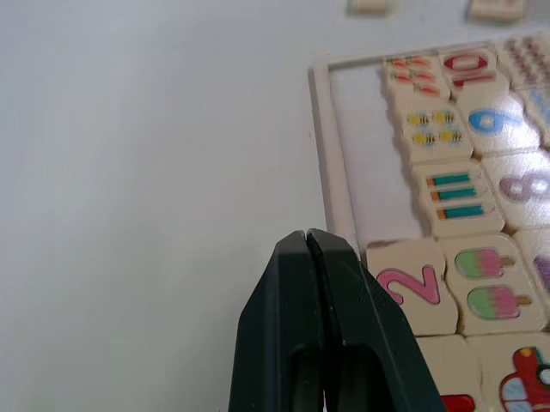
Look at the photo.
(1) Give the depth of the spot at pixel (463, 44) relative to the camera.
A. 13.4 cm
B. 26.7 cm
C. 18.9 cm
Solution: C
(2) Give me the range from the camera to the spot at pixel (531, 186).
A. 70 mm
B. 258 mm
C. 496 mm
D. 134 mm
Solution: D
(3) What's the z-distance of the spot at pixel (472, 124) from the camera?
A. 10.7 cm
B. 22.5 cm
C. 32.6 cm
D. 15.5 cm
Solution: D
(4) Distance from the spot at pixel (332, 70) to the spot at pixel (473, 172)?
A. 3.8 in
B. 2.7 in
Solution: A
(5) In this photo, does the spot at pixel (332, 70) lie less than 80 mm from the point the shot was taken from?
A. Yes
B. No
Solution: B
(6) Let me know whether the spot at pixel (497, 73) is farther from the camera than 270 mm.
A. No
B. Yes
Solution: A
